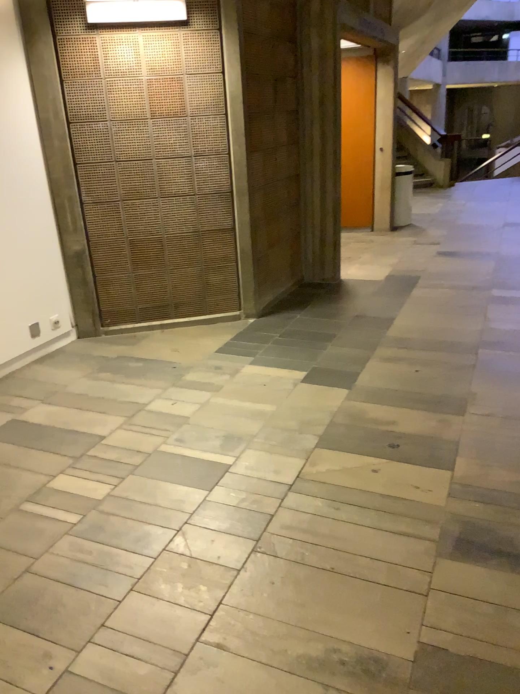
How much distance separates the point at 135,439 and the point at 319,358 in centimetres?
133

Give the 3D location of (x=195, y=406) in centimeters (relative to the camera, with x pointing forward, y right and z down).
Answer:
(309, -34, 36)

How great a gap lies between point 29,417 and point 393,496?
1.93m

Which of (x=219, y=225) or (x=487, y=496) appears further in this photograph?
(x=219, y=225)

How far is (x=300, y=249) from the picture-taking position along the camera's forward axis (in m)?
4.97

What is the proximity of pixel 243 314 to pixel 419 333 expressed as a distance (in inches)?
52.2

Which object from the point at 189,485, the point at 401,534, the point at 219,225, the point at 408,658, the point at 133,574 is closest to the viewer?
the point at 408,658

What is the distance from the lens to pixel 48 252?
3.76 meters

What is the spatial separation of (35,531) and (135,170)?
2530 millimetres

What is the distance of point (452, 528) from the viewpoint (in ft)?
6.80

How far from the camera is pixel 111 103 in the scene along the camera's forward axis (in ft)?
12.2

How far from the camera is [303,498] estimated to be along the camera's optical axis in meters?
2.30

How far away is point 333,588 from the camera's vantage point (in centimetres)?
186

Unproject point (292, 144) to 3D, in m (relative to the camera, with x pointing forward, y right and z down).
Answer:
(4.65, 0.27, -1.58)

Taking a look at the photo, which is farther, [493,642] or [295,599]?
[295,599]

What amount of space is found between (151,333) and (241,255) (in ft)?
2.85

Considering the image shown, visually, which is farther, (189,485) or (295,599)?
(189,485)

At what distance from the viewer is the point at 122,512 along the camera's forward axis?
2.26 metres

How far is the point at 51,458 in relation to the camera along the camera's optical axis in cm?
267

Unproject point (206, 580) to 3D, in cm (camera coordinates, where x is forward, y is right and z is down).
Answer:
(191, -18, 80)

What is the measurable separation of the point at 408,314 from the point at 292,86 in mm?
2001

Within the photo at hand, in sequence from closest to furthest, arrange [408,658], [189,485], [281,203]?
[408,658] → [189,485] → [281,203]

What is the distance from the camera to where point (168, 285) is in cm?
422
